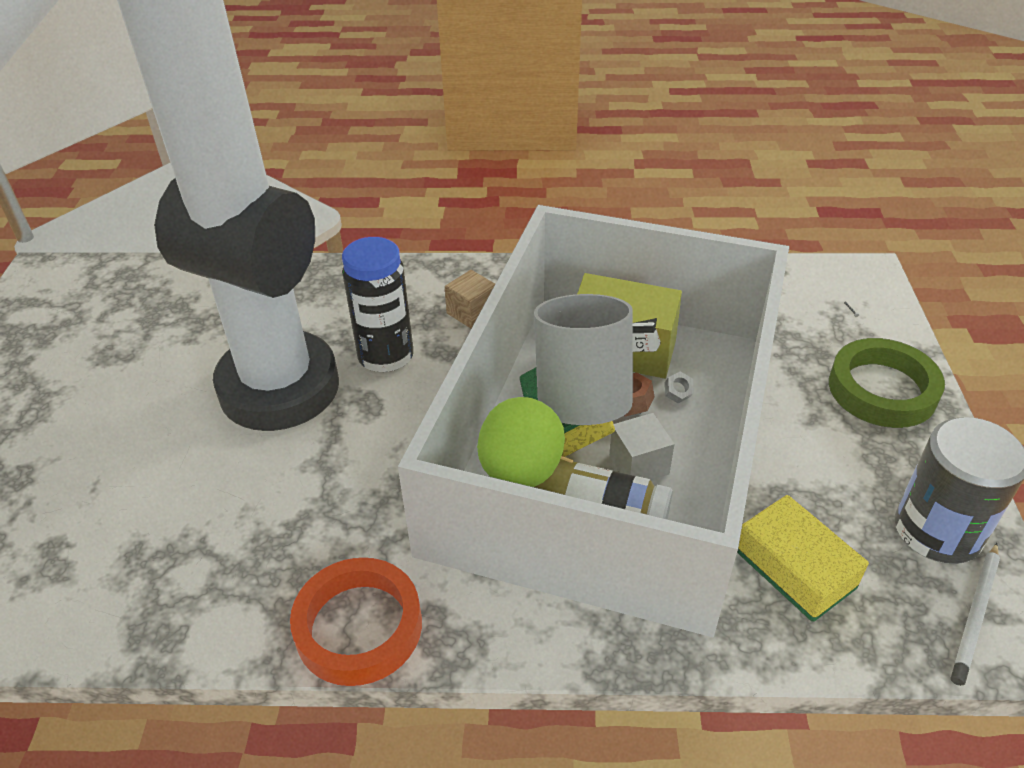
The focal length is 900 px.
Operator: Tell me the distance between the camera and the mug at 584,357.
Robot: approx. 73.0 cm
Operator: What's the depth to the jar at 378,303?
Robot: approx. 87.5 cm
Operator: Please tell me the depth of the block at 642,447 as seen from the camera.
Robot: approx. 80.5 cm
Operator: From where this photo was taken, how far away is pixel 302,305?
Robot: approx. 102.8 cm
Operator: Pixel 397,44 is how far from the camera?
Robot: approx. 324.8 cm
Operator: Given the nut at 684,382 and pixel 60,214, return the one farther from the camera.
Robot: pixel 60,214
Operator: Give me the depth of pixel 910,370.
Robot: approx. 92.5 cm
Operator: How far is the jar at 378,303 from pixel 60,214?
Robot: approx. 199.9 cm
